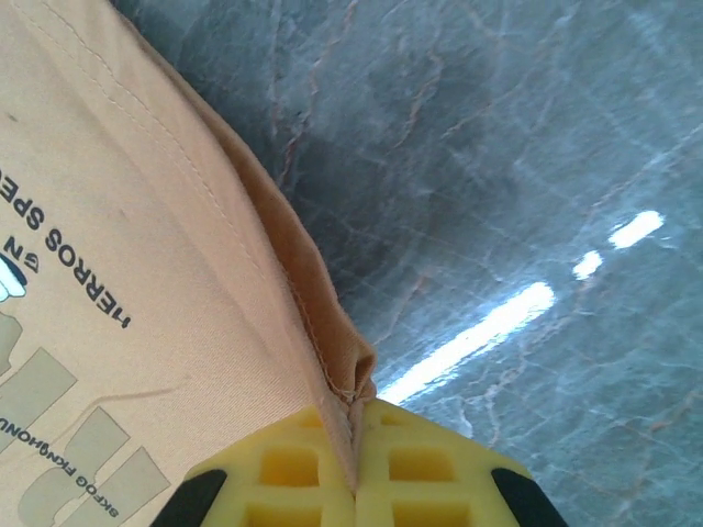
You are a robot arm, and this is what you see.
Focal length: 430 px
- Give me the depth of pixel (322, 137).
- approximately 11.3 centimetres
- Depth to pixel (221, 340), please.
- approximately 13.2 centimetres
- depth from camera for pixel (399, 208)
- approximately 11.6 centimetres
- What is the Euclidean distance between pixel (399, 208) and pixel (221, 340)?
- approximately 6.8 centimetres
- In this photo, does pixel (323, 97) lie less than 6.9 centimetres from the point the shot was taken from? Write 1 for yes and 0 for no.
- 0
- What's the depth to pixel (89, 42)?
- approximately 10.9 centimetres
